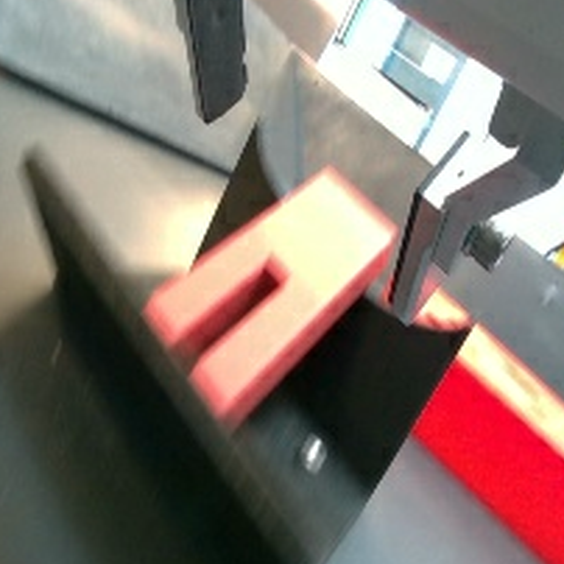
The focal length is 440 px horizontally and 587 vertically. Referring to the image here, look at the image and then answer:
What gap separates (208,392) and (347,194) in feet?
0.361

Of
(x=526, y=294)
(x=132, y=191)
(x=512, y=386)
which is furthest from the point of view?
(x=526, y=294)

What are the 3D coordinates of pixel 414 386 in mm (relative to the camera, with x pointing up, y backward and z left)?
(-31, -172, -52)

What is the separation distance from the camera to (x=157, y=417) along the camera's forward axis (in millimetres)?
118

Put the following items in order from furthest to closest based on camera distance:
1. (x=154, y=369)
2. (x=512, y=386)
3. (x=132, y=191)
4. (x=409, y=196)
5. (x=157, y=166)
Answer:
(x=409, y=196) → (x=157, y=166) → (x=512, y=386) → (x=132, y=191) → (x=154, y=369)

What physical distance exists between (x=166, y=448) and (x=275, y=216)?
0.265 feet

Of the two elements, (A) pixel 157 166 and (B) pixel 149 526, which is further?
(A) pixel 157 166

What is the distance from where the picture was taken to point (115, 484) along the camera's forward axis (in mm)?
119

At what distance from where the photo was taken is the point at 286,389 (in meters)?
0.197

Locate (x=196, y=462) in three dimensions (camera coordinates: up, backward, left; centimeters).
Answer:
(-3.3, -10.8, 2.1)

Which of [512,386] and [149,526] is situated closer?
[149,526]

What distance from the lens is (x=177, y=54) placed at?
428mm

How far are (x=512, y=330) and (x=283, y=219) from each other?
0.465 m

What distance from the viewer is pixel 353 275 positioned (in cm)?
16.4

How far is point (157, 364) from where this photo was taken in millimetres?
104

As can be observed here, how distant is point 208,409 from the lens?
0.099 metres

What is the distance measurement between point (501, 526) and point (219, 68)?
0.836ft

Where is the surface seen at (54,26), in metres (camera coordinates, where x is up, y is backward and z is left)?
(0.137, -0.307, 0.163)

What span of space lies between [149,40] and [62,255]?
1.020ft

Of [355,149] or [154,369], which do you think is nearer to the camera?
[154,369]

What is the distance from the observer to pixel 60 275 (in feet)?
0.486

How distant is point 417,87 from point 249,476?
2.604m

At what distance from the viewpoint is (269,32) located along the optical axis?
625 millimetres
